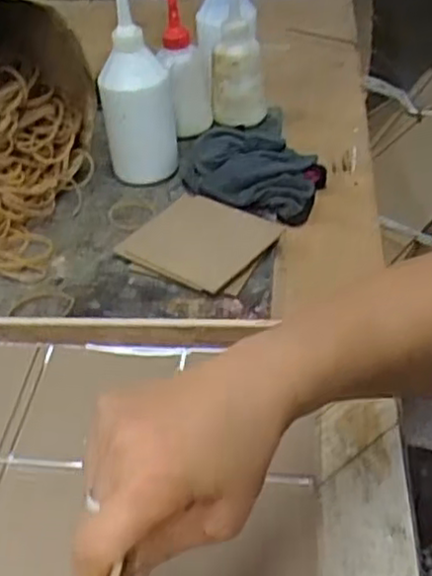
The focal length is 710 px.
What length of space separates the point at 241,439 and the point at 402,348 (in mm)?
113

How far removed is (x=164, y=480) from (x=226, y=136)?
0.488 metres

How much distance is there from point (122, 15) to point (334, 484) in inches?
17.76

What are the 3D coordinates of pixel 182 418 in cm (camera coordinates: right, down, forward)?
(-1.4, 5.5, 30.4)

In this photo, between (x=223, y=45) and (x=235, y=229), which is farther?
(x=223, y=45)

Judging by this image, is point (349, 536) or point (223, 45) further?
point (223, 45)

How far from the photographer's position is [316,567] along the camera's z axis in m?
0.433

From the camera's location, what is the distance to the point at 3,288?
62.1 cm

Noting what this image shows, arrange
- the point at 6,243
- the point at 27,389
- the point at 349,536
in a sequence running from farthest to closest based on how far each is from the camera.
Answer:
the point at 6,243, the point at 27,389, the point at 349,536

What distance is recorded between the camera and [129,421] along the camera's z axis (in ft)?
0.997

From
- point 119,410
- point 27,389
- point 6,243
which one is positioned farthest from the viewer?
point 6,243

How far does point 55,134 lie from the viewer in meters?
0.711

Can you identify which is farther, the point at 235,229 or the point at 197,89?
the point at 197,89

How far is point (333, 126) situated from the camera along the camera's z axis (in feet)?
2.900

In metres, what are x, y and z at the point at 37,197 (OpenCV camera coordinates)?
(-0.178, -0.091, 0.695)

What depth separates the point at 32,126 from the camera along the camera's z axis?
0.706 m

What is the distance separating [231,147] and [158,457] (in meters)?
0.467

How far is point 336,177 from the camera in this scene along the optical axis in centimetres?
74.2

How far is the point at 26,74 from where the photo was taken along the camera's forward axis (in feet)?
2.461

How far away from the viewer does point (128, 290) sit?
2.012 ft

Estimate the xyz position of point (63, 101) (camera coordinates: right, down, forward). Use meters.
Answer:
(-0.160, -0.197, 0.733)

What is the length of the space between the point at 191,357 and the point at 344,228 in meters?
0.231

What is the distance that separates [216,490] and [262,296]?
0.303m
